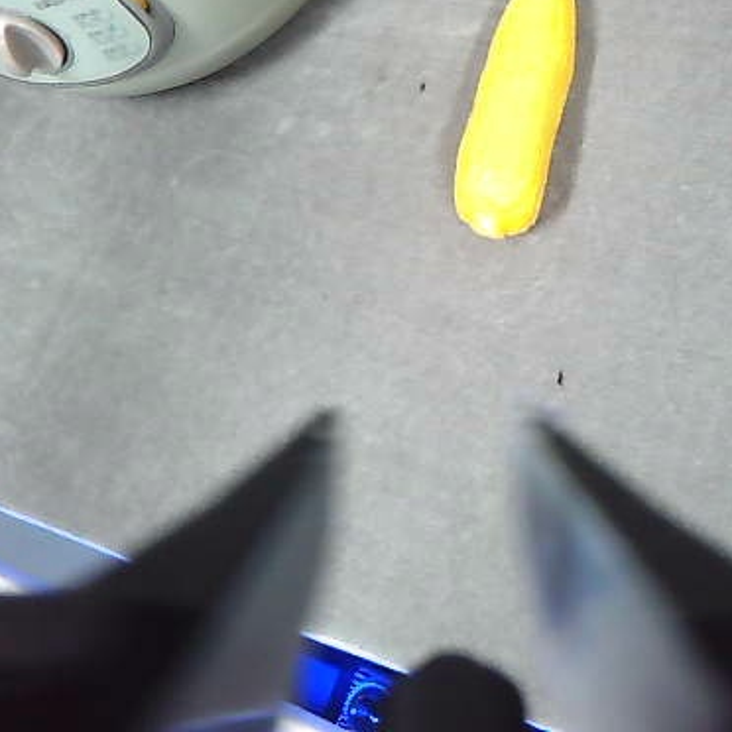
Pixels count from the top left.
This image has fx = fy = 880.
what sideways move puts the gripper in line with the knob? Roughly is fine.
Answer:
left by 187 mm
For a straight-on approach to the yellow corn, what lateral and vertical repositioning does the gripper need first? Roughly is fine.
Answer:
right by 39 mm / up by 4 mm
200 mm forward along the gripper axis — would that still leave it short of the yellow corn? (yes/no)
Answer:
yes
